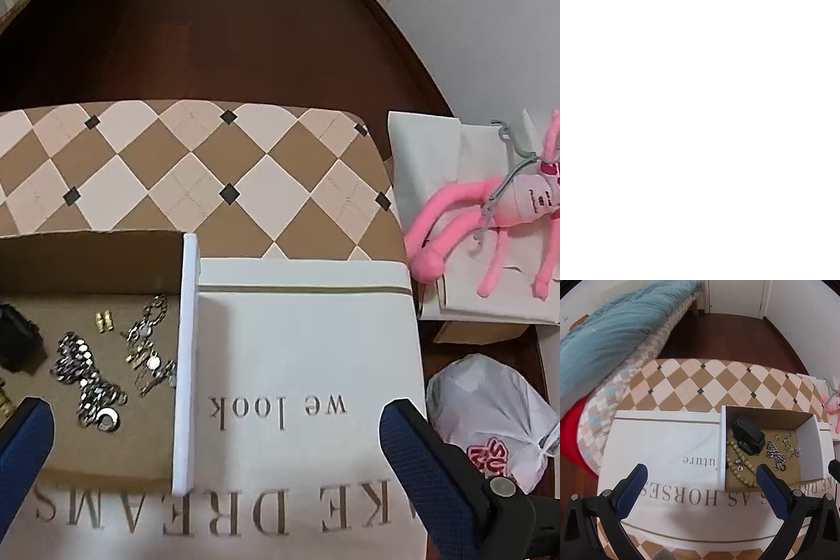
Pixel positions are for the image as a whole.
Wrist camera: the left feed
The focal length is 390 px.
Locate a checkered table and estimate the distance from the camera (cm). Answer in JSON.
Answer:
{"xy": [155, 162], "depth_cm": 28.8}

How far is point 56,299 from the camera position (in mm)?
226

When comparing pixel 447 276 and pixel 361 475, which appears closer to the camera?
pixel 361 475

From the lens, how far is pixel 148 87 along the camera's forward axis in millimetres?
972

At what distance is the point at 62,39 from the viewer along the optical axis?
3.458 ft

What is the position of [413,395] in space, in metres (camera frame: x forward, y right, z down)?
(0.241, 0.090, 0.074)

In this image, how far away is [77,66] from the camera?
98.8cm

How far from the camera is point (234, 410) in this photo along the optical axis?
219mm

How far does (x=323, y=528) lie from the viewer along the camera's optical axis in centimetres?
19.6

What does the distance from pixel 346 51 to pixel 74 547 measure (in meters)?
1.44

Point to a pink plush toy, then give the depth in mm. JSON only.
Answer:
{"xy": [518, 202], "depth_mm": 602}

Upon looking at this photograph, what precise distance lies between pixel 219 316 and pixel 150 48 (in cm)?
118.2

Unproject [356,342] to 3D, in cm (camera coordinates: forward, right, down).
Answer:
(25.0, 5.0, 4.0)

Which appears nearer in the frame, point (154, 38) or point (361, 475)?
point (361, 475)

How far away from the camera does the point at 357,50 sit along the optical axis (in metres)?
1.21

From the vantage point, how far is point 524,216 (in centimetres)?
60.7

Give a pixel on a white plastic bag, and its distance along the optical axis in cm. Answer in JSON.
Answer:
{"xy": [492, 417], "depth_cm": 55.9}

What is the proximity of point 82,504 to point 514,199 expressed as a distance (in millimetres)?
735

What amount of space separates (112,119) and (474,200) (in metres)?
0.62

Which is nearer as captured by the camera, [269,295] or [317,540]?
[317,540]
